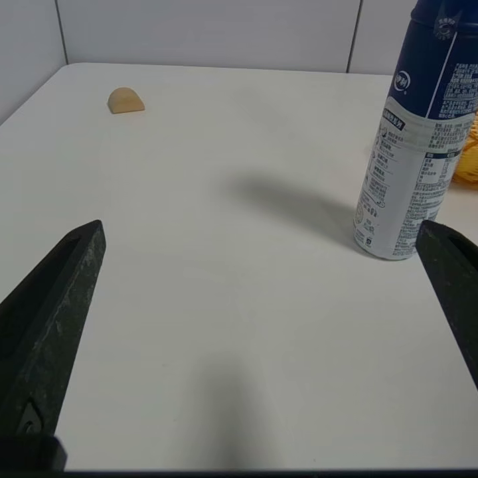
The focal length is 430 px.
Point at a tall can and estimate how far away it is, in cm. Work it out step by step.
Position in the image: (431, 133)
Endpoints: (383, 106), (467, 137)
Span in the image = √((467 − 383)² + (137 − 106)²) = 90 px
Physical span ≈ 4.8 cm
Depth = focal length × physical span ÷ span in the image = 430 × 4.8 ÷ 90 = 22.9 cm
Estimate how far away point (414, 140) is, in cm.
23.7
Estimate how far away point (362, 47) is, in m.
0.590
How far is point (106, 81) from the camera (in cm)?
54.7
